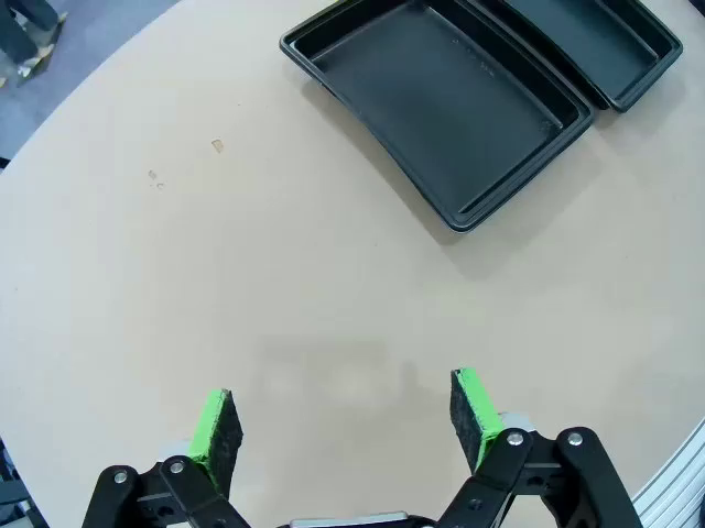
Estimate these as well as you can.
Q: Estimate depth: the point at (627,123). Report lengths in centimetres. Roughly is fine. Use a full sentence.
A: The point at (627,123) has a depth from the camera of 25 cm.
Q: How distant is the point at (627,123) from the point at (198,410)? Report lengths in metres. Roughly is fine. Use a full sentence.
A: Between the point at (198,410) and the point at (627,123), the distance is 0.39 m.
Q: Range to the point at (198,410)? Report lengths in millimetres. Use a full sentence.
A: The point at (198,410) has a depth from the camera of 249 mm.
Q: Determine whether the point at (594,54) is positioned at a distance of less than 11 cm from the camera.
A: no
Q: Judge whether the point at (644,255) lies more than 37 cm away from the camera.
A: no
